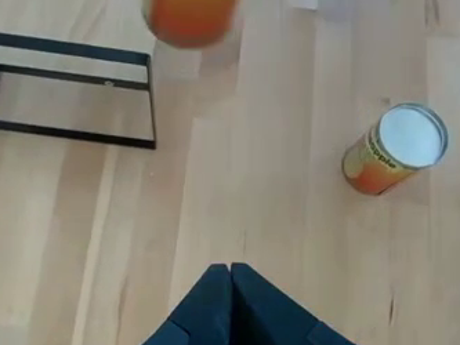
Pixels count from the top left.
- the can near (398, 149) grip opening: 5.9 centimetres
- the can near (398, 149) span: 11.0 centimetres
